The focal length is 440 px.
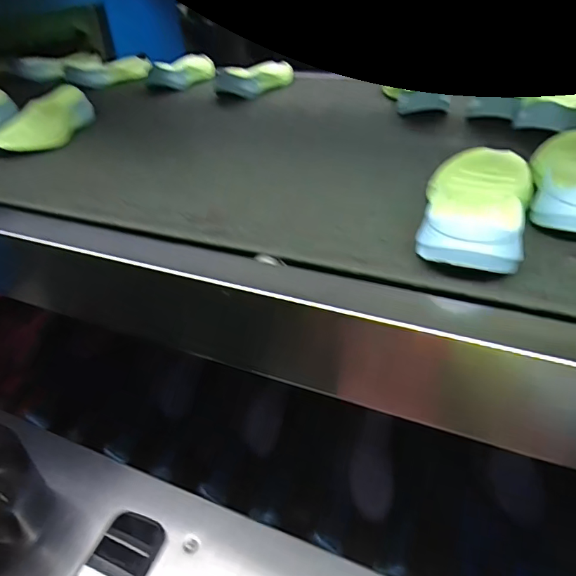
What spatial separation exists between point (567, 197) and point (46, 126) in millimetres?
704

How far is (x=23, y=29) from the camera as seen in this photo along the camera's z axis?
3.583ft

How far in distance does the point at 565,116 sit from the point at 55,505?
0.879 m

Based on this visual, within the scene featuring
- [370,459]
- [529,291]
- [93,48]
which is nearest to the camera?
[529,291]

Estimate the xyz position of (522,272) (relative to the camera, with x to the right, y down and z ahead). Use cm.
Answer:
(18.7, -1.3, 35.4)

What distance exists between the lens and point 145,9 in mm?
1223

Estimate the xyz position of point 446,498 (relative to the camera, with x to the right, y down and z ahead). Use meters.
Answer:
(0.225, 0.299, 0.631)

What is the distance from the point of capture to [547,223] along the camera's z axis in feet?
1.318

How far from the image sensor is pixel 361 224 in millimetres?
443

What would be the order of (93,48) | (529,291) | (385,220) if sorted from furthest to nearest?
(93,48) → (385,220) → (529,291)

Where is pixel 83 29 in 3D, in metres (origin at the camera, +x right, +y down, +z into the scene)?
(-0.537, -0.677, 1.164)

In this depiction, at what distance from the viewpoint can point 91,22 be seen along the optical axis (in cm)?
116.3

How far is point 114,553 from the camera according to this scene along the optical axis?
58.7 cm

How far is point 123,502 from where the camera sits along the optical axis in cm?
63.9

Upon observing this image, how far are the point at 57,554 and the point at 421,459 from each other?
524 mm

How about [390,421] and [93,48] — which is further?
[93,48]

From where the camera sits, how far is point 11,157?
0.630 m

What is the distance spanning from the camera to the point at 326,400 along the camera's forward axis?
0.789 metres

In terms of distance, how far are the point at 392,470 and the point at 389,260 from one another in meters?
0.446

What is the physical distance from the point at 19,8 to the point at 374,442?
4.084ft

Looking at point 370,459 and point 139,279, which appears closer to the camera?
point 370,459

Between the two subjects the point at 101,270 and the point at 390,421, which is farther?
the point at 101,270

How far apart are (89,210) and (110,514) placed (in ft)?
1.393
